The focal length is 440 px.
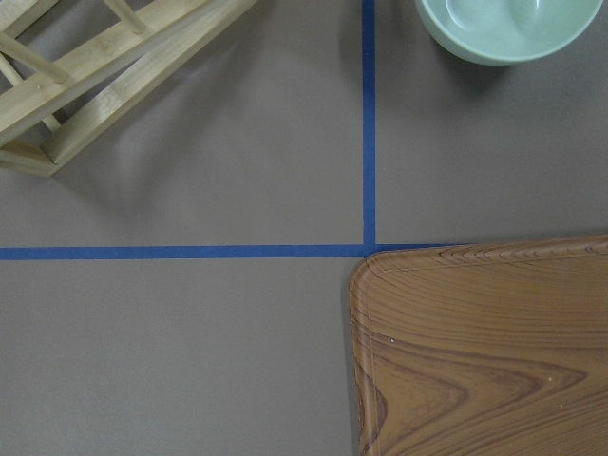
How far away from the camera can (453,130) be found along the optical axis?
0.362 metres

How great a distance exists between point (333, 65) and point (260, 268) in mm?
177

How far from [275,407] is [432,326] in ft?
0.473

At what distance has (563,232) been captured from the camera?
14.28 inches

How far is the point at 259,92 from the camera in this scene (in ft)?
1.186

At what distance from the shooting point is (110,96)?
1.130 feet

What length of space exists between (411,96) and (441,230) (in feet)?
0.368

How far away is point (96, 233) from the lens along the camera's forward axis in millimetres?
363

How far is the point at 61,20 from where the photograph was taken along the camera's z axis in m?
0.361

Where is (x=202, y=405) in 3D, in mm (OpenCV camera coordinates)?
(-84, 144, 365)

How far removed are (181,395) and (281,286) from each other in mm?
122

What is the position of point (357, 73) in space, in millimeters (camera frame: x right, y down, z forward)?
(43, -128, 361)

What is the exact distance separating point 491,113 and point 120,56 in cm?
28.3

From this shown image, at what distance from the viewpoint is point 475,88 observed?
0.361 metres

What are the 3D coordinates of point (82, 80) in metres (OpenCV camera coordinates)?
(-0.140, -0.095, 0.279)

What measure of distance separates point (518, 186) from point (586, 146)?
6.5 cm

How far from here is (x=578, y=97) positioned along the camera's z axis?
0.361 meters

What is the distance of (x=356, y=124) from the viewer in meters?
0.362
